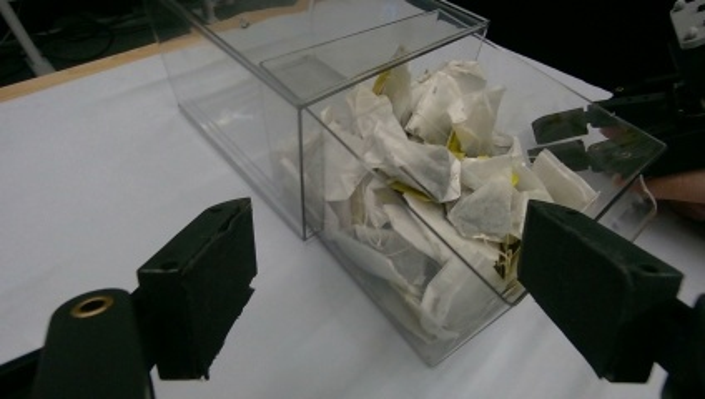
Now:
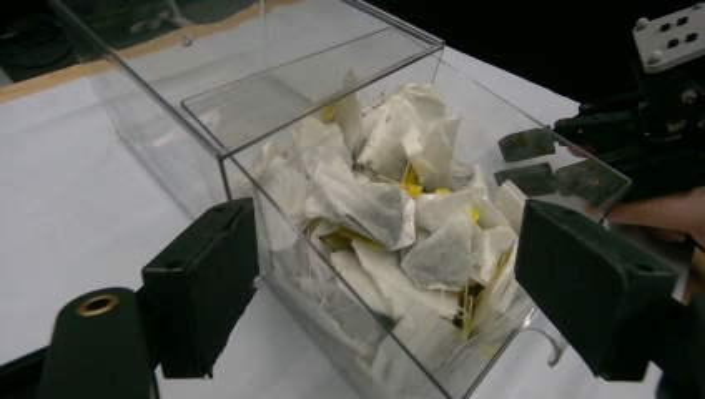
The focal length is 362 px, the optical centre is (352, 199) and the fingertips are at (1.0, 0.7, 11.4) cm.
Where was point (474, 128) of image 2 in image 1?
[511, 109]
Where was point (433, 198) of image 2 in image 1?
[476, 161]
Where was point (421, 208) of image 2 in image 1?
[466, 168]
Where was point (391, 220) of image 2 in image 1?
[440, 175]
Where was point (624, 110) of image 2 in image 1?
[658, 91]
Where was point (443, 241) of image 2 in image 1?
[486, 197]
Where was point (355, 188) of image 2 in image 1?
[409, 145]
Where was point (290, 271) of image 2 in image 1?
[344, 223]
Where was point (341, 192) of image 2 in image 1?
[397, 147]
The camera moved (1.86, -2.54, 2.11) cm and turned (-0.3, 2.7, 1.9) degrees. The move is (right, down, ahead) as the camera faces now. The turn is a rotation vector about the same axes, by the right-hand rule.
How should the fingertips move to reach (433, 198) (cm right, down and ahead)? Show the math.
Match in image 1: (476, 161)
Lens distortion: small
With the camera's turn undone = (476, 161) rotated by (0.3, -2.7, -1.9) degrees = (456, 156)
Shift in y = 156 − 198 = -42 px
Pixels from centre = 156 − 199 = -43 px
Depth = (focal length × move down − pixels from centre × move ahead) / shift = (362 × (-2.54) − (-43) × 2.11) / (-42) = (-919.48 − (-90.73)) / (-42) = -828.75 / (-42) = 19.7 cm
Right of the camera = (x − centre x) × depth / focal length = (433 − 352) × 19.7 / 362 = 4.4 cm
Down from the camera = (y − centre y) × depth / focal length = (198 − 199) × 19.7 / 362 = -0.1 cm
From the fingertips = (right, down, depth) − fingertips = (4.4, -0.1, 19.7) − (1.0, 0.7, 11.4) = (3.4, -0.8, 8.3) cm
Would the fingertips close on that exact spot? no
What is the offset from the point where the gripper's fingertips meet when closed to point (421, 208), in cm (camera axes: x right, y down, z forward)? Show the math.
Match in image 1: (466, 168)
Lens distortion: small
With the camera's turn undone = (466, 168) rotated by (0.3, -2.7, -1.9) degrees = (446, 163)
Shift in y = 163 − 208 = -45 px
Pixels from centre = 163 − 199 = -36 px
Depth = (focal length × move down − pixels from centre × move ahead) / shift = (362 × (-2.54) − (-36) × 2.11) / (-45) = (-919.48 − (-75.96)) / (-45) = -843.52 / (-45) = 18.7 cm
Right of the camera = (x − centre x) × depth / focal length = (421 − 352) × 18.7 / 362 = 3.6 cm
Down from the camera = (y − centre y) × depth / focal length = (208 − 199) × 18.7 / 362 = 0.5 cm
From the fingertips = (right, down, depth) − fingertips = (3.6, 0.5, 18.7) − (1.0, 0.7, 11.4) = (2.6, -0.2, 7.3) cm
Would the fingertips close on that exact spot? no
